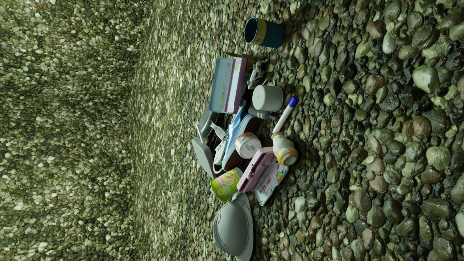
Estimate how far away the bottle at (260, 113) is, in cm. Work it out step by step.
Edge pixels: (248, 109), (277, 118)
True size ≈ 10.0 cm
Apparent size = √((277 − 248)² + (118 − 109)²) = 30 px
Focal length ≈ 330 px
Depth = focal length × true size / apparent size = 330 × 10.0 / 30 = 110.0 cm
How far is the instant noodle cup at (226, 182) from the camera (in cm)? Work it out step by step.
Edge pixels: (211, 188), (243, 172)
True size ≈ 13.0 cm
Apparent size = √((243 − 211)² + (188 − 172)²) = 36 px
Depth = focal length × true size / apparent size = 330 × 13.0 / 36 = 119.2 cm
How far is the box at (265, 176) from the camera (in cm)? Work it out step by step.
Edge pixels: (272, 147), (243, 192)
True size ≈ 17.1 cm
Apparent size = √((272 − 243)² + (192 − 147)²) = 54 px
Depth = focal length × true size / apparent size = 330 × 17.1 / 54 = 104.5 cm
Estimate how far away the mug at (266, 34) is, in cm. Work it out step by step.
Edge pixels: (244, 28), (283, 38)
True size ≈ 13.2 cm
Apparent size = √((283 − 244)² + (38 − 28)²) = 40 px
Depth = focal length × true size / apparent size = 330 × 13.2 / 40 = 108.9 cm
